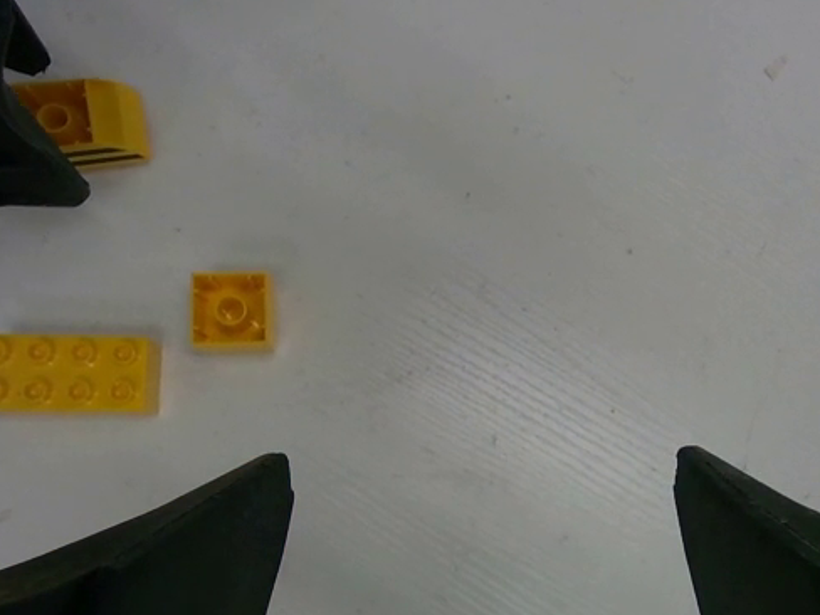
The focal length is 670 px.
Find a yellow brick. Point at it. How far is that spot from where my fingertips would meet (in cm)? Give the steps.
Where the fingertips would meet: pixel (482, 465), depth: about 14.9 cm
Yellow brick: pixel (26, 373), depth: about 26.7 cm
Ahead = object depth - fingertip depth = 26.7 - 14.9 = 11.8 cm
Right of the fingertips: about -19.0 cm
Down from the fingertips: about -2.2 cm
Distance = sqrt(ahead^2 + right^2 + down^2) = sqrt(11.8^2 + (-19.0)^2 + (-2.2)^2) = 22.5 cm
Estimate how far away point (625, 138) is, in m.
0.352
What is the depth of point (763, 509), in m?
0.103
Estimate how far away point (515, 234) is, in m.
0.333
